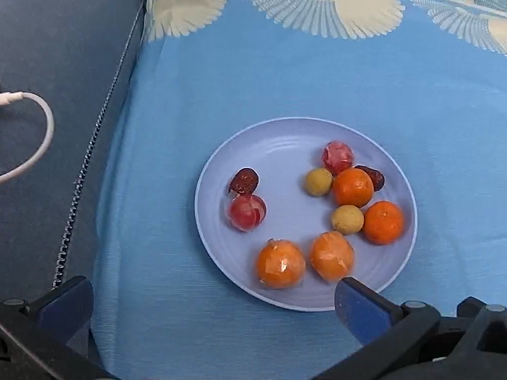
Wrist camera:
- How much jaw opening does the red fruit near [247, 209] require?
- about 1.3 inches
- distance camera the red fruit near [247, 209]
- about 12.2 inches
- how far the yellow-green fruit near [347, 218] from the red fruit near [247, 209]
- about 3.5 inches
